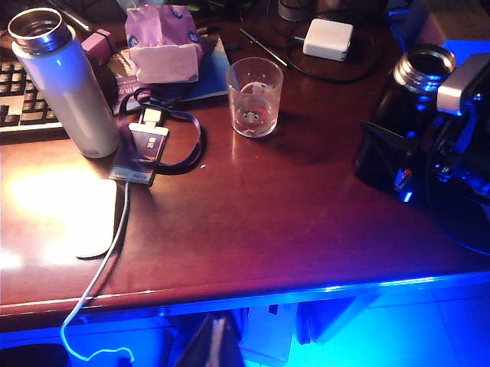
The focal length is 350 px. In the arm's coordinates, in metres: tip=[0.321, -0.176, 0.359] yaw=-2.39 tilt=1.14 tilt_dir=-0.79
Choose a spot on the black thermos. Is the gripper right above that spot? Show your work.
Black thermos: pixel (398, 130)
Spot straight below the gripper: below the picture
Gap right in the picture ≈ 0.161 m
Gap up in the picture ≈ 0.262 m
Picture right, in the arm's axes = (cos(yaw), sin(yaw)) = (cos(-2.39), sin(-2.39)) = (-0.731, -0.683)
Picture up, in the arm's axes = (-sin(yaw), cos(yaw)) = (0.683, -0.731)
Move = gap right × picture right + gap up × picture up = 0.161 × (-0.731, -0.683) + 0.262 × (0.683, -0.731) = (0.061, -0.301) m
Target = tip + move = (0.321, -0.176) + (0.061, -0.301) = (0.382, -0.477) m
Length of the move = √(0.061² + (-0.301)²) = 0.307 m
Lined up (within 0.02 m)? 0.307 ≥ 0.02, so no
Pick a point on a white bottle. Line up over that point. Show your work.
White bottle: pixel (65, 85)
Spot straight below the gripper: below the picture
Gap right in the picture ≈ -0.217 m
Gap up in the picture ≈ 0.298 m
Picture right, in the arm's axes = (cos(yaw), sin(yaw)) = (cos(-2.39), sin(-2.39)) = (-0.731, -0.683)
Picture up, in the arm's axes = (-sin(yaw), cos(yaw)) = (0.683, -0.731)
Move = gap right × picture right + gap up × picture up = -0.217 × (-0.731, -0.683) + 0.298 × (0.683, -0.731) = (0.362, -0.070) m
Target = tip + move = (0.321, -0.176) + (0.362, -0.070) = (0.683, -0.246) m
Length of the move = √(0.362² + (-0.070)²) = 0.369 m
Lined up to begin with (within 0.02 m)? 0.369 ≥ 0.02, so no
